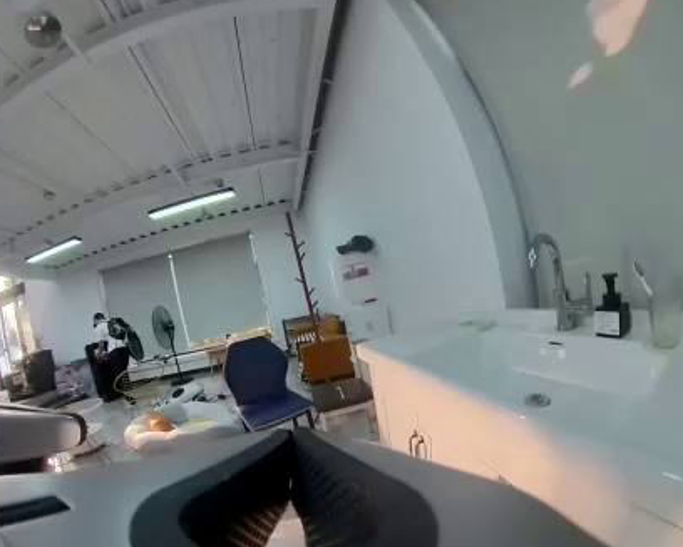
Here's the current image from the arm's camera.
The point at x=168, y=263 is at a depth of 411 centimeters.
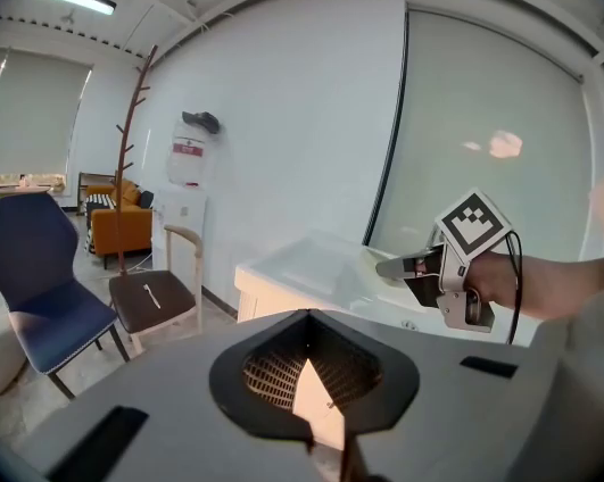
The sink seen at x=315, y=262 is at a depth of 57 centimeters.
